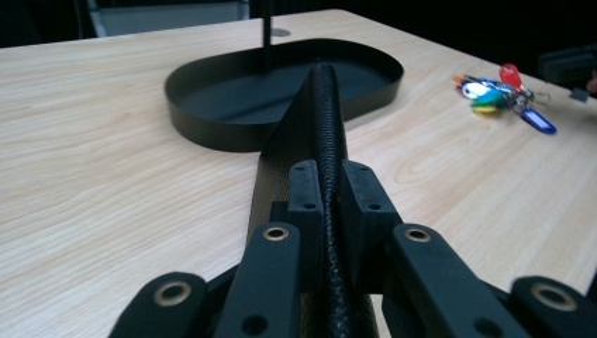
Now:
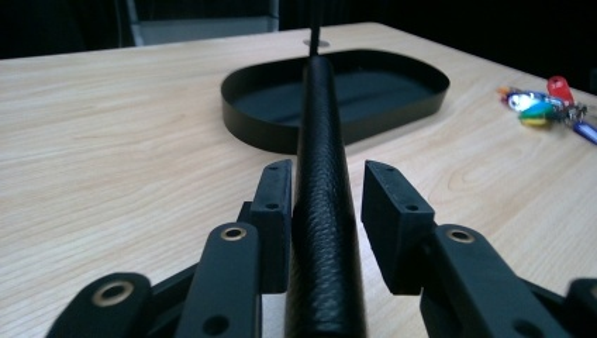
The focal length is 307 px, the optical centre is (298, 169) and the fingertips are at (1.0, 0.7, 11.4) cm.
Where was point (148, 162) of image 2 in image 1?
[85, 166]
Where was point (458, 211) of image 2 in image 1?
[401, 204]
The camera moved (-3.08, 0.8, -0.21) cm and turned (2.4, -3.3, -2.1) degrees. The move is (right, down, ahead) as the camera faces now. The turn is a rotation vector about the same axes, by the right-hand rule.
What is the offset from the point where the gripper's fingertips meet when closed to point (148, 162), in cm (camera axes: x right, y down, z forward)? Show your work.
Same point in image 1: (85, 166)
Lens distortion: small
Without the rotation = (85, 166) rotated by (-2.4, 3.3, 2.1) degrees = (110, 172)
Shift in x = 110 - 148 = -38 px
Pixels from centre = 110 - 298 = -188 px
Depth = (focal length · move right - pixels from centre · move ahead) / shift = (307 · (-3.08) - (-188) · (-0.21)) / (-38) = (-945.56 - 39.48) / (-38) = -985.04 / (-38) = 25.9 cm
Right of the camera = (x - centre x) · depth / focal length = (148 - 298) · 25.9 / 307 = -12.7 cm
Down from the camera = (y - centre y) · depth / focal length = (162 - 169) · 25.9 / 307 = -0.6 cm
From the fingertips = (right, down, depth) - fingertips = (-12.7, -0.6, 25.9) - (1.0, 0.7, 11.4) = (-13.7, -1.3, 14.5) cm
Between the fingers? no
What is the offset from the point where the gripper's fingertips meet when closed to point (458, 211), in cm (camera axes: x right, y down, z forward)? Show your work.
Same point in image 1: (401, 204)
Lens distortion: small
Without the rotation = (401, 204) rotated by (-2.4, 3.3, 2.1) degrees = (420, 222)
Shift in x = 420 - 458 = -38 px
Pixels from centre = 420 - 298 = 122 px
Depth = (focal length · move right - pixels from centre · move ahead) / shift = (307 · (-3.08) - 122 · (-0.21)) / (-38) = (-945.56 - (-25.62)) / (-38) = -919.94 / (-38) = 24.2 cm
Right of the camera = (x - centre x) · depth / focal length = (458 - 298) · 24.2 / 307 = 12.6 cm
Down from the camera = (y - centre y) · depth / focal length = (211 - 169) · 24.2 / 307 = 3.3 cm
From the fingertips = (right, down, depth) - fingertips = (12.6, 3.3, 24.2) - (1.0, 0.7, 11.4) = (11.6, 2.6, 12.8) cm
Between the fingers? no
